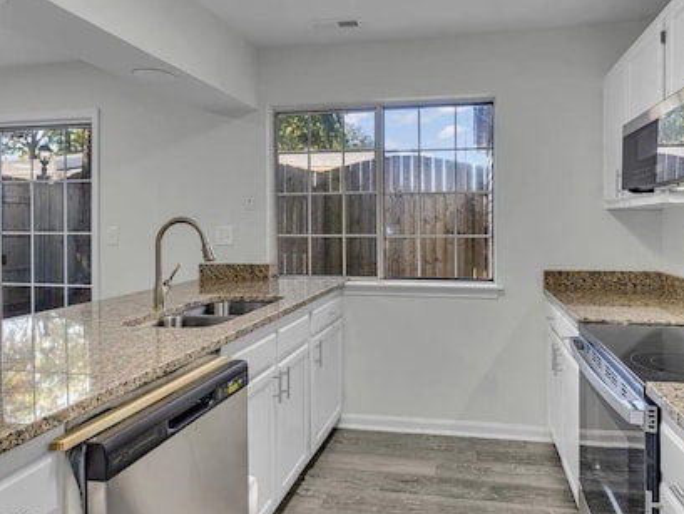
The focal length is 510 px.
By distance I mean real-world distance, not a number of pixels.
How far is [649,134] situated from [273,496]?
2.10 m

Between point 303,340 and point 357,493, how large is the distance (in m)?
0.76

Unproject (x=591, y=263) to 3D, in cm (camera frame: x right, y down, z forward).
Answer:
(146, 4, 288)

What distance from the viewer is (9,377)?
136cm

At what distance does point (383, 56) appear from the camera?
3110 mm

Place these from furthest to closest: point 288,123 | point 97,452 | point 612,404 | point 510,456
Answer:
1. point 288,123
2. point 510,456
3. point 612,404
4. point 97,452

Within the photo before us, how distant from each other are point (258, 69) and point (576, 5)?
6.38 ft

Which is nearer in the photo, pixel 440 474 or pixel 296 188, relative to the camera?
pixel 440 474

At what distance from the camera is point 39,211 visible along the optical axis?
3.84 meters

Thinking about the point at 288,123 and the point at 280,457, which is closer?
the point at 280,457

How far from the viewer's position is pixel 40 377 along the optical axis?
135 centimetres

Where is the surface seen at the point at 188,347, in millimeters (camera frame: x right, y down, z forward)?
(-463, 270, 1645)

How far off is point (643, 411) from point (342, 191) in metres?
2.42

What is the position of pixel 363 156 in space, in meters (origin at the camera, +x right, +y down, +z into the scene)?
(0.15, -0.66, 3.33)

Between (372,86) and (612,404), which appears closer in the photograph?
(612,404)

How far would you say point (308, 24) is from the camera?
9.36ft

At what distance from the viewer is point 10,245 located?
3.89 metres

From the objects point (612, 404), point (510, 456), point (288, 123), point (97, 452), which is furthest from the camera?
point (288, 123)

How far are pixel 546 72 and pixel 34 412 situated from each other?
2.88 m

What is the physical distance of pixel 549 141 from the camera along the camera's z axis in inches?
114

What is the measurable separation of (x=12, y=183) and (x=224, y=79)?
1998 mm

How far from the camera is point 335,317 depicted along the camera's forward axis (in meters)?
3.13

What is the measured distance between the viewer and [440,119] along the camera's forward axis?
3180mm
